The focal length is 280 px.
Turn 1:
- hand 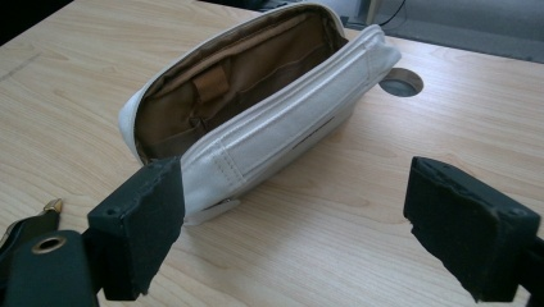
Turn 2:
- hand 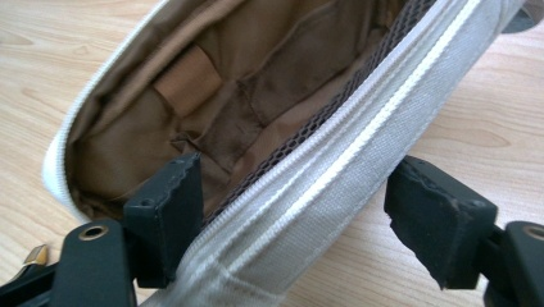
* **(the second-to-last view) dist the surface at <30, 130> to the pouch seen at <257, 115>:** 30.5 centimetres
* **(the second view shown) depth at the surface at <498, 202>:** 15.1 centimetres
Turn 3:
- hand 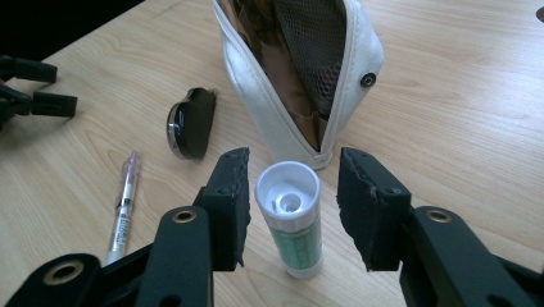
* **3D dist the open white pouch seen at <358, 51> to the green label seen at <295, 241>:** 10.9 centimetres
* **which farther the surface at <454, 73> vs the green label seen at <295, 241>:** the surface at <454, 73>
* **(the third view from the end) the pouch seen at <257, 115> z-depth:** 15.4 centimetres
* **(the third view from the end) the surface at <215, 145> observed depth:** 14.6 centimetres
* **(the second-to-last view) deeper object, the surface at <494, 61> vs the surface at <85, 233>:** the surface at <494, 61>
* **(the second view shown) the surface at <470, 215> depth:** 6.2 centimetres
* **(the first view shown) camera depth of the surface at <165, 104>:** 19.7 centimetres
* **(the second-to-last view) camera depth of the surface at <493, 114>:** 16.8 centimetres
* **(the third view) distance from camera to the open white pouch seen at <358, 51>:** 15.5 centimetres
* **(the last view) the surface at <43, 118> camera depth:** 32.6 centimetres
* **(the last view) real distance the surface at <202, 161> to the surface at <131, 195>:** 6.5 centimetres
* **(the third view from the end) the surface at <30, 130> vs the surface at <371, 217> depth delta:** 8.1 centimetres
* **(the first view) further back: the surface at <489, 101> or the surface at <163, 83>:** the surface at <489, 101>
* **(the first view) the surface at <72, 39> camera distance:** 41.3 centimetres
